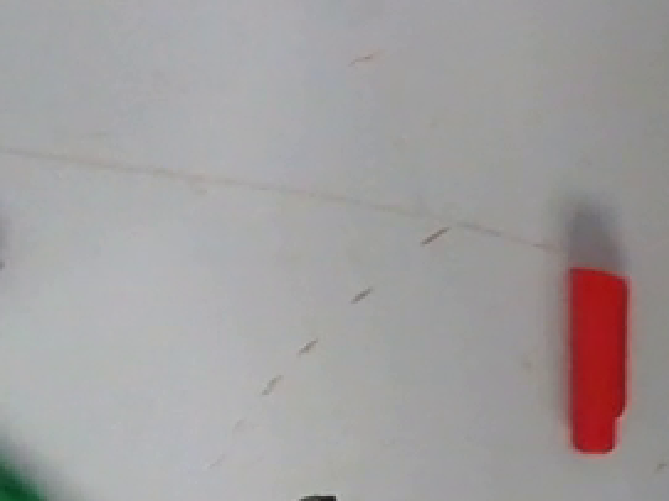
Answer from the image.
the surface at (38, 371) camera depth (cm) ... 22.2
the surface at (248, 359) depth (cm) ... 22.5
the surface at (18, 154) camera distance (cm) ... 21.5
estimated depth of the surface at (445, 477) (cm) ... 23.5
